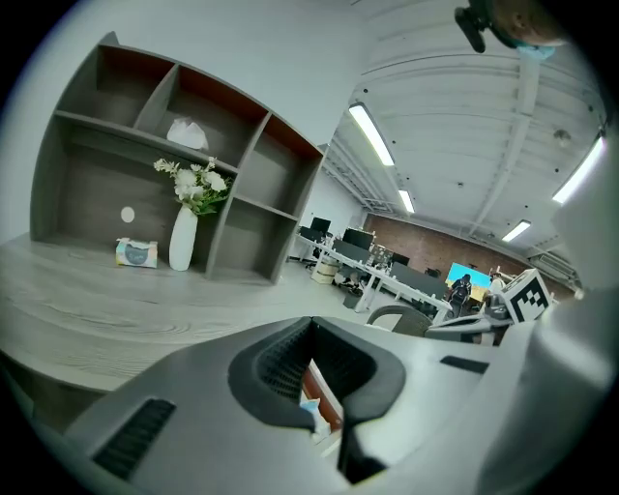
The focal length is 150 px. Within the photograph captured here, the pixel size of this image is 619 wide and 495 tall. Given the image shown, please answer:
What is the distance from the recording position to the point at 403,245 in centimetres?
476.9

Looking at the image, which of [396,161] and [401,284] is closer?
[401,284]

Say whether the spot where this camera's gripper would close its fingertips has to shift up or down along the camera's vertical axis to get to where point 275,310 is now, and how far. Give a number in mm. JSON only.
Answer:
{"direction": "down", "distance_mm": 128}

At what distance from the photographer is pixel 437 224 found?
4059 mm

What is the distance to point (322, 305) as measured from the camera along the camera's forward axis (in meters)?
2.161

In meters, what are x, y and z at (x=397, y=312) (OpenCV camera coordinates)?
(0.802, 0.588, 1.167)

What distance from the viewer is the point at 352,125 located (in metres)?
1.982

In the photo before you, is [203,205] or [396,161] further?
[396,161]

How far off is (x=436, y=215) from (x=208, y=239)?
5.599 metres

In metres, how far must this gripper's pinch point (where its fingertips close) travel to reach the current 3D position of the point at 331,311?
2.167

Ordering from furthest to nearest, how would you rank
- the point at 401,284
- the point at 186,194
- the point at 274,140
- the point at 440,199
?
1. the point at 440,199
2. the point at 401,284
3. the point at 274,140
4. the point at 186,194

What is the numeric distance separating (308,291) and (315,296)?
0.535 feet

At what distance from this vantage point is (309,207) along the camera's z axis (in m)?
4.068

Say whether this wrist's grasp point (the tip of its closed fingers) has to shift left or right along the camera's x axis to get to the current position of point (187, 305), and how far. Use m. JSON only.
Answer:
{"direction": "left", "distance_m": 0.288}

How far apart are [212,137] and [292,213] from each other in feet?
1.288

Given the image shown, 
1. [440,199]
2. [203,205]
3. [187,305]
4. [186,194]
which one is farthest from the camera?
[440,199]

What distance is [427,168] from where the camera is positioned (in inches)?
86.28

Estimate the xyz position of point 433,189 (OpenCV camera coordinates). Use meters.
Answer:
(2.876, -1.406, 2.682)

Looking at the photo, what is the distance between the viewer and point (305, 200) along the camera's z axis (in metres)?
0.539

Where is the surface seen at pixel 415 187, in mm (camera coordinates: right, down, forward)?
(2617, -1553, 3042)

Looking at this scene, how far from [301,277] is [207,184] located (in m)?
2.814

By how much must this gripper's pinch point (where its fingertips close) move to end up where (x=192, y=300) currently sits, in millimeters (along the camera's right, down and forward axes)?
(-292, 70, 176)

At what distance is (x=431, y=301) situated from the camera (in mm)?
1528

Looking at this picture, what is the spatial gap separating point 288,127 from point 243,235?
42.0 cm

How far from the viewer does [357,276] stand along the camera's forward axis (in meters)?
3.003

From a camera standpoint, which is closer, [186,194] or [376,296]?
[186,194]

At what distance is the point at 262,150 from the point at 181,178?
0.304 m
